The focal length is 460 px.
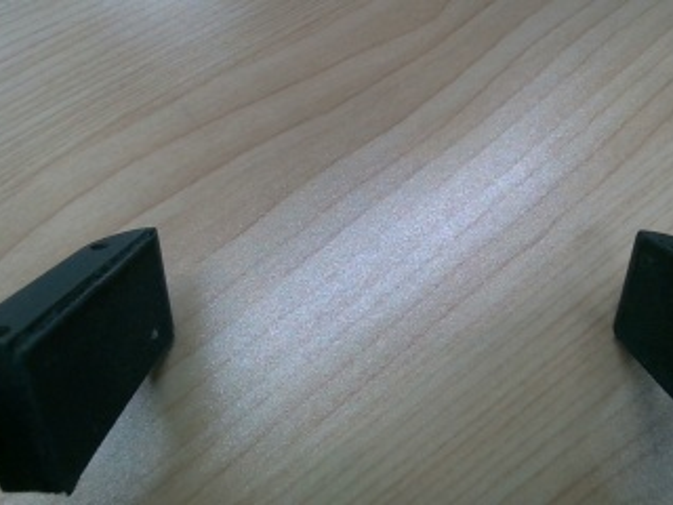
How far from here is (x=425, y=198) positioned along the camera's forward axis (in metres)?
0.110

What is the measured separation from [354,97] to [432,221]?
1.62 inches

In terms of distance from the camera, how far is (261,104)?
0.402 ft

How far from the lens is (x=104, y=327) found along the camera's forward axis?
0.069 meters

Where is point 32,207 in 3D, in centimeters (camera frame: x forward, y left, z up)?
(11.4, 7.3, 1.1)

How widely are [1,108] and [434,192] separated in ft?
0.380

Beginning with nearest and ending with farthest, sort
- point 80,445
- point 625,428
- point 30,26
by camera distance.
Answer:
point 80,445 < point 625,428 < point 30,26

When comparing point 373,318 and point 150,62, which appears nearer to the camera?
point 373,318

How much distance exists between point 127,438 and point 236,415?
0.072 feet

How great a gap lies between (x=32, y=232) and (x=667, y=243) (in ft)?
0.430

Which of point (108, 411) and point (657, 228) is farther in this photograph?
point (657, 228)

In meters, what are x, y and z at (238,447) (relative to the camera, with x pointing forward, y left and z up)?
(0.091, 0.019, -0.038)

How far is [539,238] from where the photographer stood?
104 millimetres

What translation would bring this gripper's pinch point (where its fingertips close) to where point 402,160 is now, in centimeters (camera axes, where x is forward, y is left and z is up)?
(0.3, 0.0, 2.5)

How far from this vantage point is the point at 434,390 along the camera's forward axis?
93 mm

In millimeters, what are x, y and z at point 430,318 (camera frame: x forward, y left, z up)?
(99, -21, -14)

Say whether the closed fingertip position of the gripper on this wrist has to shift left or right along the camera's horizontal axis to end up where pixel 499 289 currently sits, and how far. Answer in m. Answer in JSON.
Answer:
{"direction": "right", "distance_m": 0.020}

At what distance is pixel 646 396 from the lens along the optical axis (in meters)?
0.090

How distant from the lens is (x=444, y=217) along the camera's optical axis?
0.107 meters

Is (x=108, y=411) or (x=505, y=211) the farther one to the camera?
(x=505, y=211)

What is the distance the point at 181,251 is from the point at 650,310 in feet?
0.312

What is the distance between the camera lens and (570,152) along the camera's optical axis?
0.113 meters

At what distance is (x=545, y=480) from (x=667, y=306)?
0.041 m

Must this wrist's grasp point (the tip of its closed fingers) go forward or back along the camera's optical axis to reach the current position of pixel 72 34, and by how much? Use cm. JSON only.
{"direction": "forward", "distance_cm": 2.4}

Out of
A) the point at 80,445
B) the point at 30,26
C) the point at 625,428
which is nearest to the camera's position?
the point at 80,445

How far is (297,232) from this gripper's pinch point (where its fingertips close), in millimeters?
27

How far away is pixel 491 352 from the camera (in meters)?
0.095
